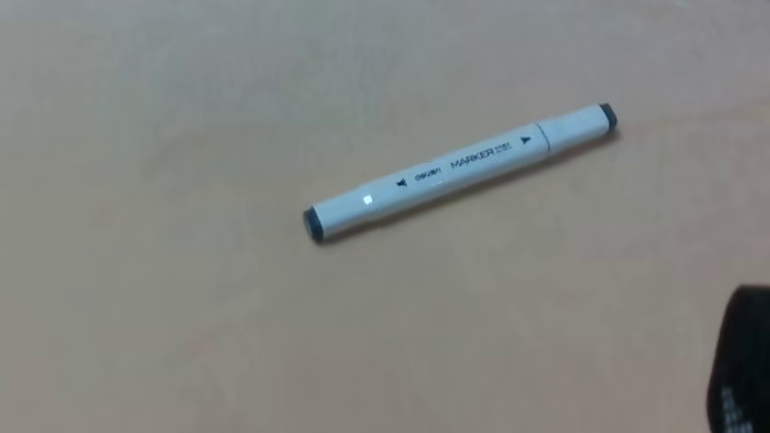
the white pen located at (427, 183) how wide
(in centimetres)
Approximately 1.6 cm.
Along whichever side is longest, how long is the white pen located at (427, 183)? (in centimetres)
14.9 cm, roughly.
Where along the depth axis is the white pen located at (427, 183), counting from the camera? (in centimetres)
That's 39.7 cm.
